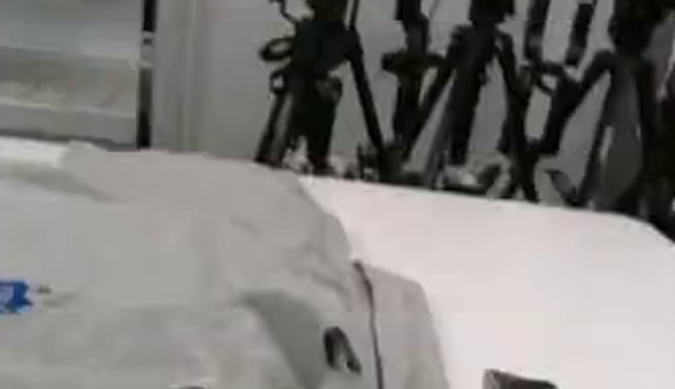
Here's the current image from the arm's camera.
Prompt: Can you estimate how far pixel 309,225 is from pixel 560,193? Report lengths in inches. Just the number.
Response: 38.2

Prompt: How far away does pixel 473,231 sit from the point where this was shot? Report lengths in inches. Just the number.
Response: 20.2

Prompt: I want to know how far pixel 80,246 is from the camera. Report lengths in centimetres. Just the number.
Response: 38.7

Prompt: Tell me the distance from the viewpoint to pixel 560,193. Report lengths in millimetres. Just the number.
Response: 1316

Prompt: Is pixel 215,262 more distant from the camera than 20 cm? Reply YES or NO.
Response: YES

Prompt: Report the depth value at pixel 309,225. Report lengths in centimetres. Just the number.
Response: 46.1

